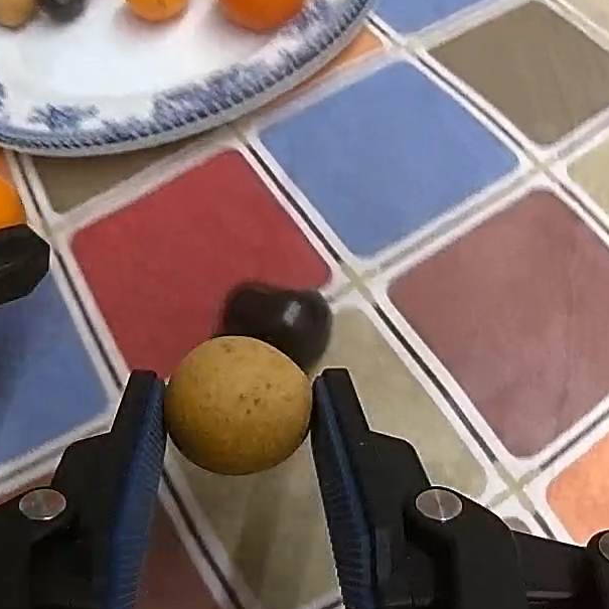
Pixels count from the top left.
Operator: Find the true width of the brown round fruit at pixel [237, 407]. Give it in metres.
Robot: 0.026 m
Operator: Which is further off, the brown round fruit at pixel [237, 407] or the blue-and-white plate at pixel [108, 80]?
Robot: The blue-and-white plate
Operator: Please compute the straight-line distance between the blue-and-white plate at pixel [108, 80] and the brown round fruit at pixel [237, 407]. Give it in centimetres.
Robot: 18.1 cm
